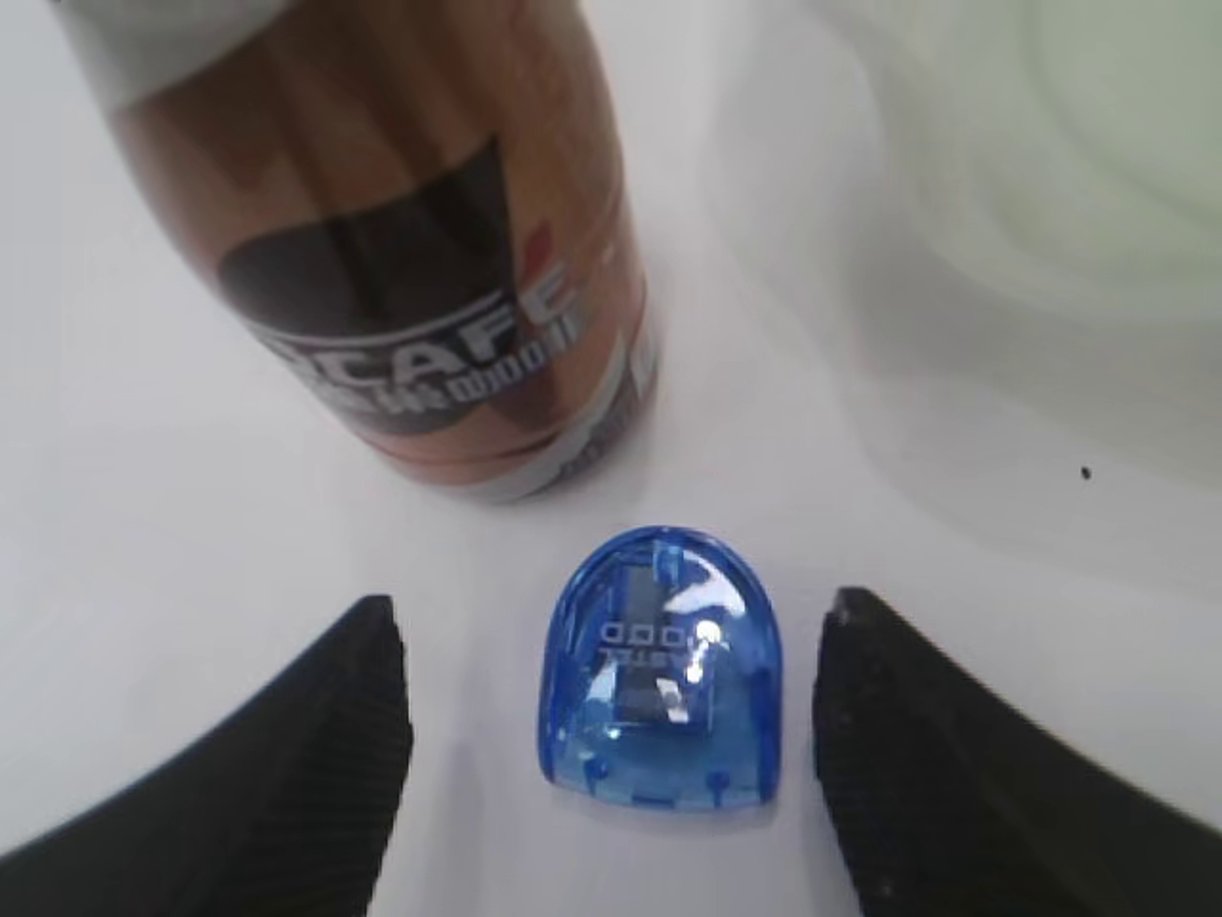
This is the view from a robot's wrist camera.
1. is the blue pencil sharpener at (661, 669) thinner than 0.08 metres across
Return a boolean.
true
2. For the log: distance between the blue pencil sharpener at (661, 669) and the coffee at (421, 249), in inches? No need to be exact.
Around 3 inches, point to point.
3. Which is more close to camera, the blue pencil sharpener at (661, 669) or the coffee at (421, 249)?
The coffee is the nearer one.
